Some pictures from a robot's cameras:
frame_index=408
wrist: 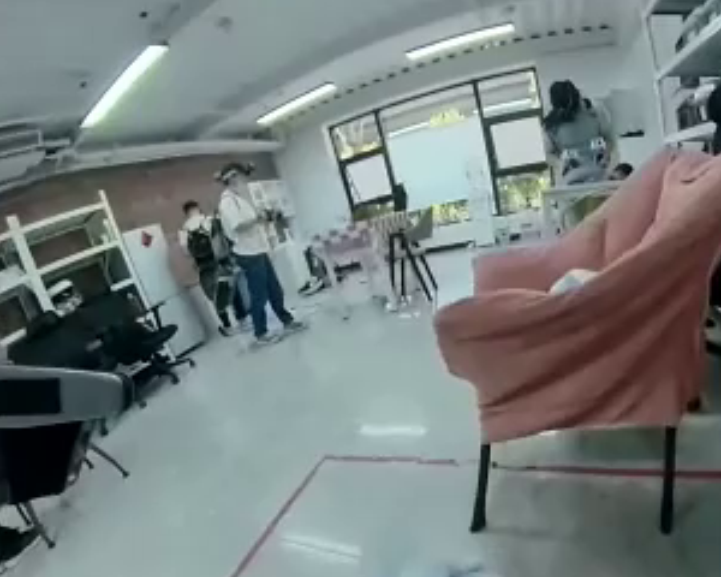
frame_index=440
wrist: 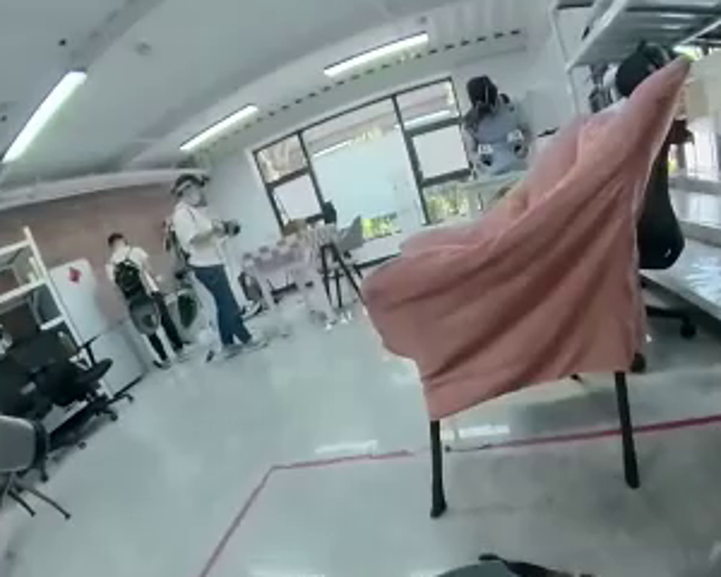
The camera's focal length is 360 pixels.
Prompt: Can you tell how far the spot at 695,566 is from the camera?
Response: Around 37 cm

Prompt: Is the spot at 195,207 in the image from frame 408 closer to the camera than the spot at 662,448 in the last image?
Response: No

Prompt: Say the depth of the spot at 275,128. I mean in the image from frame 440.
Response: Around 560 cm

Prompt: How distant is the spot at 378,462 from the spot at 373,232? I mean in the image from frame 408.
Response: Around 215 cm

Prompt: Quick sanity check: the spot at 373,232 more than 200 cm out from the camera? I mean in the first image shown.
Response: Yes

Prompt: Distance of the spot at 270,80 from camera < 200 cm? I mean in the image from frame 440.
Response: No

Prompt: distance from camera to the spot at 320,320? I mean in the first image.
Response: Around 374 cm

